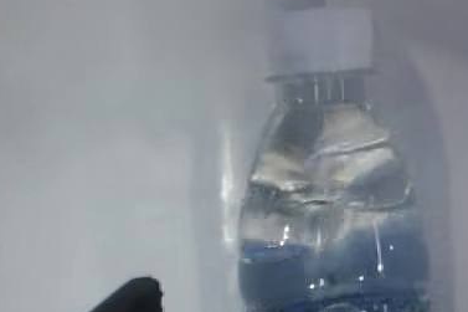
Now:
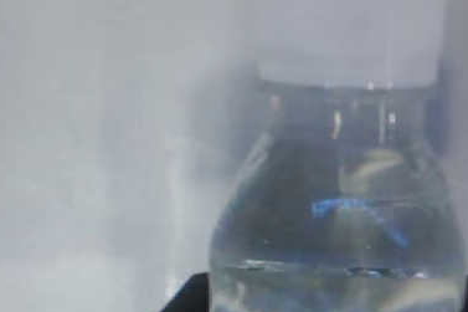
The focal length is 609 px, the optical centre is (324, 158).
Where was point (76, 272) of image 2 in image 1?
[135, 241]
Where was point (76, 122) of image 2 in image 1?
[122, 138]
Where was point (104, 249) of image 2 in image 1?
[152, 221]
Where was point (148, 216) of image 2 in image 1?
[178, 194]
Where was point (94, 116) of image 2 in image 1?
[134, 132]
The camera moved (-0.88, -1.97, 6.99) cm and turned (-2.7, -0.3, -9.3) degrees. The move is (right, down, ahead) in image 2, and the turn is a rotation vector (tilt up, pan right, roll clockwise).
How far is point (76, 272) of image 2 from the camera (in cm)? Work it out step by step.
In image 1: (135, 241)
Lens distortion: small
Corrected for the turn = (135, 241) rotated by (2.7, 0.3, 9.3) degrees = (131, 181)
Parallax in y = 181 - 272 = -91 px
Pixels from centre = 181 - 158 = 23 px
Depth = (focal length × move down - pixels from centre × move ahead) / parallax = (609 × (-1.97) - 23 × 6.99) / (-91) = (-1199.73 - 160.77) / (-91) = -1360.5 / (-91) = 15.0 cm
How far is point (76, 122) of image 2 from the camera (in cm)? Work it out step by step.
In image 1: (122, 138)
Lens distortion: small
Corrected for the turn = (122, 138) rotated by (2.7, 0.3, 9.3) degrees = (133, 77)
Parallax in x = 133 - 76 = 57 px
Pixels from centre = 133 - 324 = -191 px
Depth = (focal length × move right - pixels from centre × move ahead) / parallax = (609 × (-0.88) - (-191) × 6.99) / 57 = (-535.92 - (-1335.09)) / 57 = 799.17 / 57 = 14.0 cm
